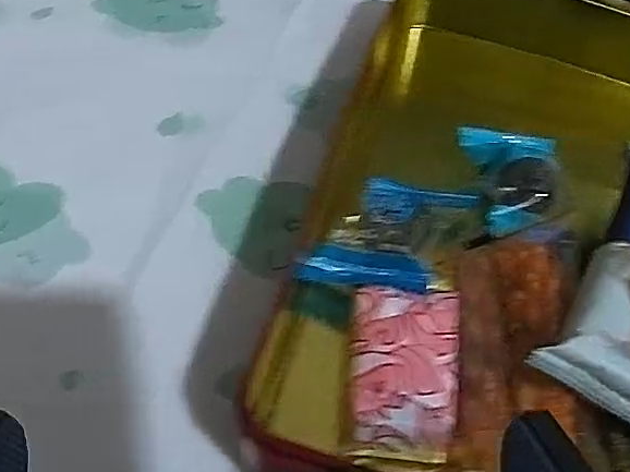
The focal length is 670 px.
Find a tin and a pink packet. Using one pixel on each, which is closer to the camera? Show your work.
Tin: at (530, 20), depth ~ 28.9 cm
Pink packet: at (404, 368), depth ~ 18.7 cm
Comparison: 18.7 < 28.9
Closer to the camera: pink packet
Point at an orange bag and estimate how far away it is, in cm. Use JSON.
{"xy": [513, 336], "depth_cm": 19.1}
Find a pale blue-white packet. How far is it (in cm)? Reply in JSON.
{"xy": [606, 347], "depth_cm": 16.3}
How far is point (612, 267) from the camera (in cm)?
18.2
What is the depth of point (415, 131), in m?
0.279
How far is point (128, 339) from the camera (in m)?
0.224
